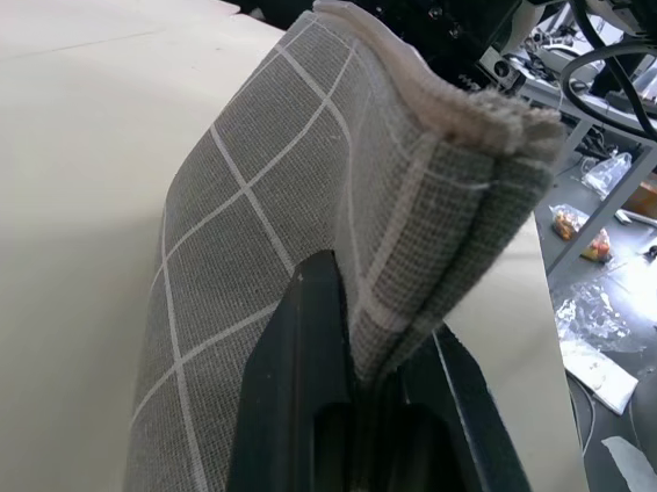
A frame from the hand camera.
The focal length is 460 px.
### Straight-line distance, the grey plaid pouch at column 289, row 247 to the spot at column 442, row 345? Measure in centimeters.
4.6

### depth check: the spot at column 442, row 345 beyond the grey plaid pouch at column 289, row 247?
No.

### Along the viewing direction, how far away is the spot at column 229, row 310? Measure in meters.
0.103

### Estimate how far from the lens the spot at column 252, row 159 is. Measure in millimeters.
127

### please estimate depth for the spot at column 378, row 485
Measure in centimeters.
6.5

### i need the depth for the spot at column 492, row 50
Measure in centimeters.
17.4

